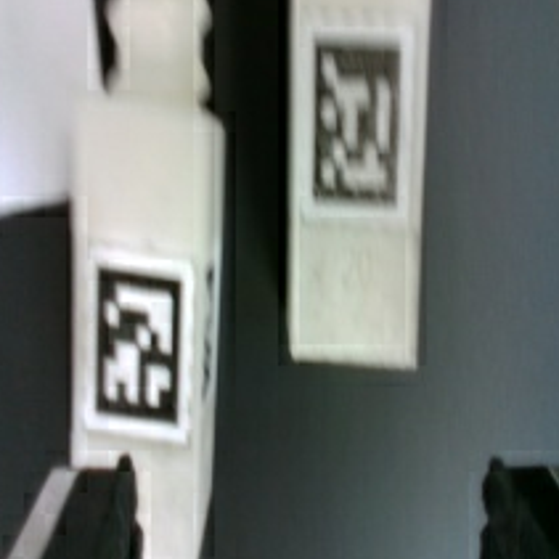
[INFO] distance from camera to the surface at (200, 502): 0.10m.
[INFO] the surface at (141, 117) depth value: 0.10m.
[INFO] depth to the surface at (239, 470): 0.13m.
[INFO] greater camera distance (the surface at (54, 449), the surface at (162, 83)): The surface at (54, 449).
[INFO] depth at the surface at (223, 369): 0.13m.
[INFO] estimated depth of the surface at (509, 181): 0.13m.
